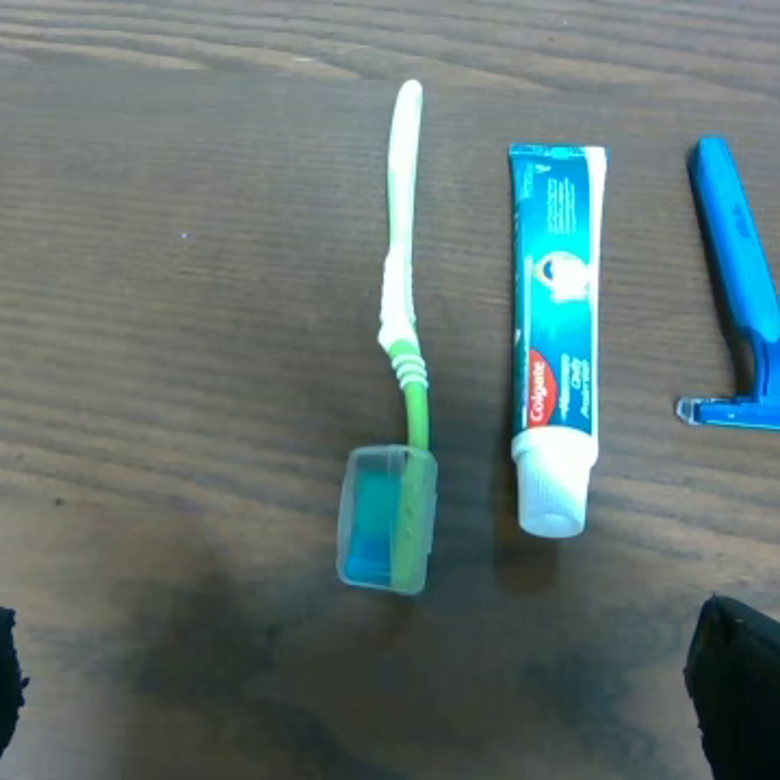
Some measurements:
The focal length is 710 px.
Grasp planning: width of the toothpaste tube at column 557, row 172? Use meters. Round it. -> 0.02 m
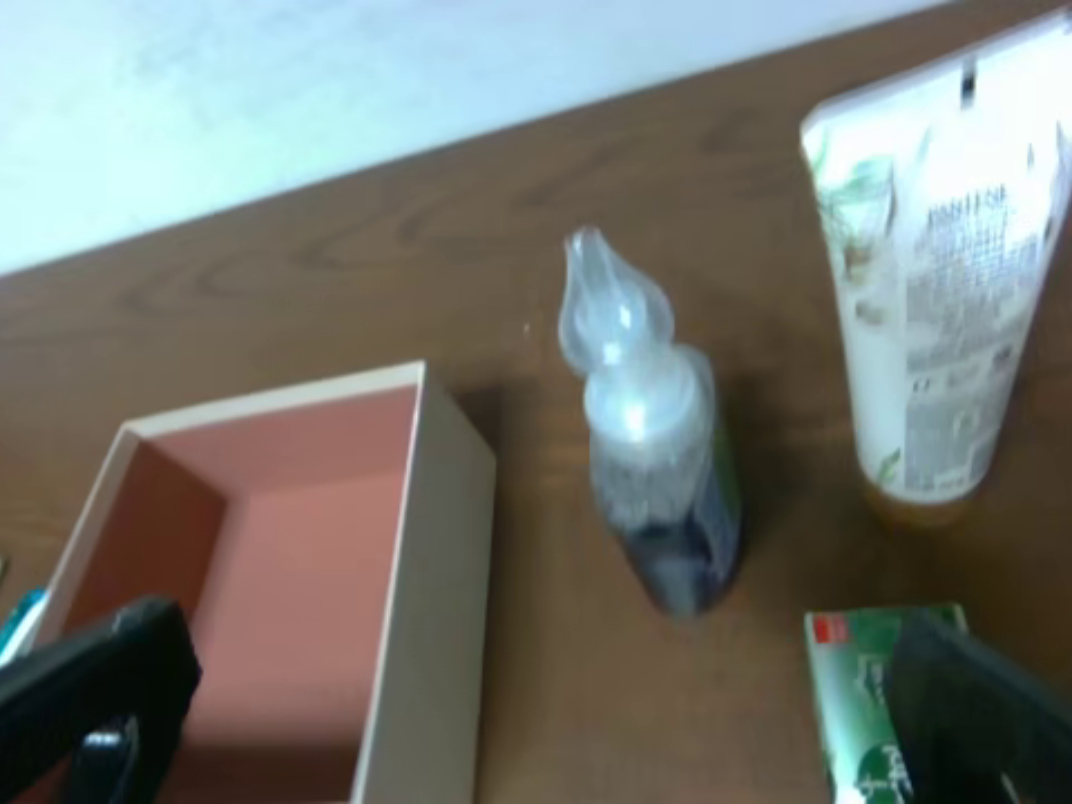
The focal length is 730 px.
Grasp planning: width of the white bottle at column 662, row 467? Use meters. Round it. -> 0.04 m
